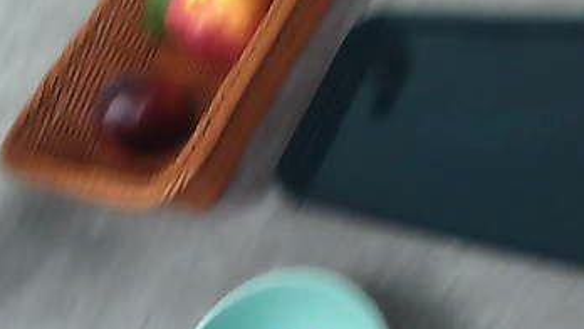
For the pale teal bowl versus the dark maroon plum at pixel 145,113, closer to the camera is the pale teal bowl.
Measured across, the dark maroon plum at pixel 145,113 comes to 7 centimetres.
